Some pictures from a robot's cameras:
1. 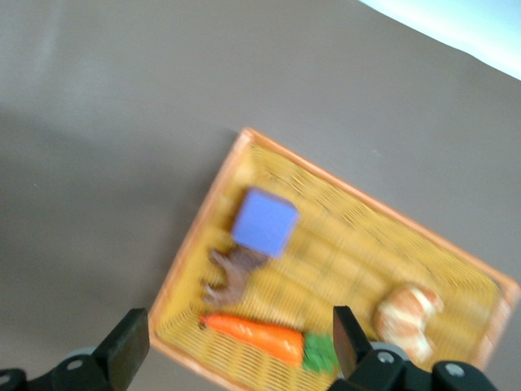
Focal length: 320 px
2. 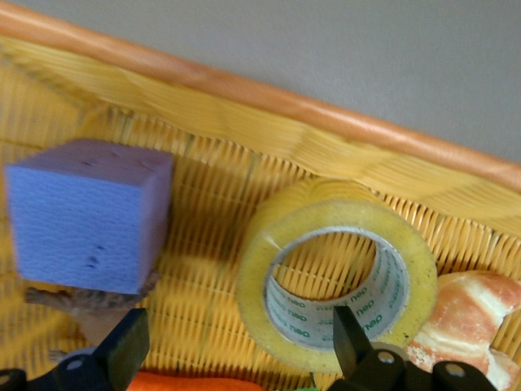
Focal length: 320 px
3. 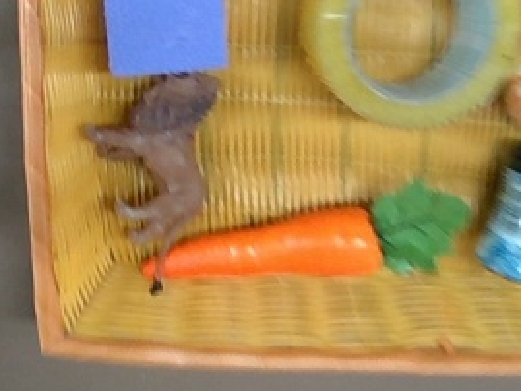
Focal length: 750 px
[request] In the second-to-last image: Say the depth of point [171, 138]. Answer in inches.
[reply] 7.5 inches
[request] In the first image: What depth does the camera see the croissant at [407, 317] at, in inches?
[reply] 15.6 inches
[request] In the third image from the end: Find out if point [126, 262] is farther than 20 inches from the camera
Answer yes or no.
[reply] no
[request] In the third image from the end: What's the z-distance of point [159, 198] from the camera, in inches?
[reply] 16.2 inches
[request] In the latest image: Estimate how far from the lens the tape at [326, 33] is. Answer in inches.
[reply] 15.5 inches
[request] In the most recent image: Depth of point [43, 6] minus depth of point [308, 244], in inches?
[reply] -3.5 inches
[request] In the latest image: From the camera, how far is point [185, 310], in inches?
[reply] 17.1 inches
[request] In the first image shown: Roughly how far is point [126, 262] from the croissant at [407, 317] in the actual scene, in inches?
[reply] 14.5 inches
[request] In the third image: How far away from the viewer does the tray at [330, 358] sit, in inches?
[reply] 16.7 inches
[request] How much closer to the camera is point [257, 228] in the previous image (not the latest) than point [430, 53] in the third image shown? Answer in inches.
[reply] 10.8 inches
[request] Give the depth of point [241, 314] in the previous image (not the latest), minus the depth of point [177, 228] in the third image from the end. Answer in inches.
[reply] -9.2 inches
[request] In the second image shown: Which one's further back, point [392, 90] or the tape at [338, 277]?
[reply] the tape at [338, 277]
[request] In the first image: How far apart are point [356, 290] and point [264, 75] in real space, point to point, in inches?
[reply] 12.3 inches
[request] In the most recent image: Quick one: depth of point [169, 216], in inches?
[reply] 17.2 inches
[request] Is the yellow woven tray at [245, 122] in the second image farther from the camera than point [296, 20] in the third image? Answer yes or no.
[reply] no
